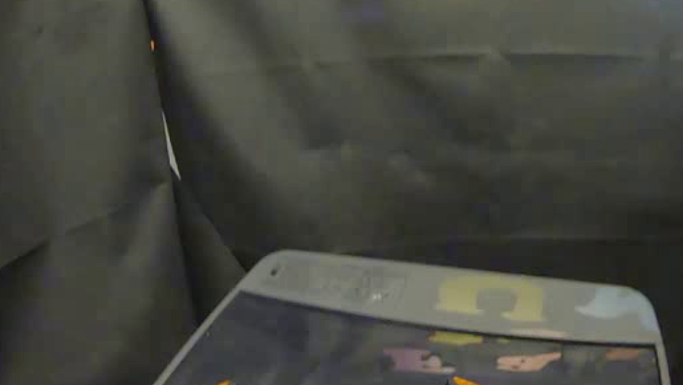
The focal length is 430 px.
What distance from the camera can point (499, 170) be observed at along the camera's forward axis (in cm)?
54.7

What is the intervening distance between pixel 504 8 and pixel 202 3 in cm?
38.7

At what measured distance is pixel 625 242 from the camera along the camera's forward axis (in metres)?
0.532

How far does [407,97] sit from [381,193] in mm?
152

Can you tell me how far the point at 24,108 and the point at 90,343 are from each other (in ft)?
1.410

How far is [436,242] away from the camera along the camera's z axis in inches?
23.75

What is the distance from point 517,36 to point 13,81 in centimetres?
68.1

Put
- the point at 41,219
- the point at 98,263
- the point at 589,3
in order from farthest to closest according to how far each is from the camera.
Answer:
the point at 98,263 → the point at 41,219 → the point at 589,3

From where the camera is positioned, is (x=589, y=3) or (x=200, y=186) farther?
(x=200, y=186)

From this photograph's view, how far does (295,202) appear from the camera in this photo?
23.85 inches

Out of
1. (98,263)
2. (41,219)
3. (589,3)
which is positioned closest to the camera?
(589,3)

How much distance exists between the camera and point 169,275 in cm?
67.0

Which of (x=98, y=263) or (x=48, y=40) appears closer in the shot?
(x=48, y=40)

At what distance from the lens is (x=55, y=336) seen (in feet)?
1.749

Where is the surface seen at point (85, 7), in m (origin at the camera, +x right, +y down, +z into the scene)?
(-0.362, -0.303, 0.484)

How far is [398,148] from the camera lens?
1.843 feet

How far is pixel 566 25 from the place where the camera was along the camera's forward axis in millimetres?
460

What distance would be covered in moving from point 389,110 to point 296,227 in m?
0.230

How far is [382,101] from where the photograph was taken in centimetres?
54.1

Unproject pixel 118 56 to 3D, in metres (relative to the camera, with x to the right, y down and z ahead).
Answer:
(-0.309, -0.219, 0.521)

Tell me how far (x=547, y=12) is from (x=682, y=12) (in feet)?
0.686

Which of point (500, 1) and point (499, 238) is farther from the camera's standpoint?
point (499, 238)

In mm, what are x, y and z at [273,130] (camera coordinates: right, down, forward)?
(-91, -95, 572)
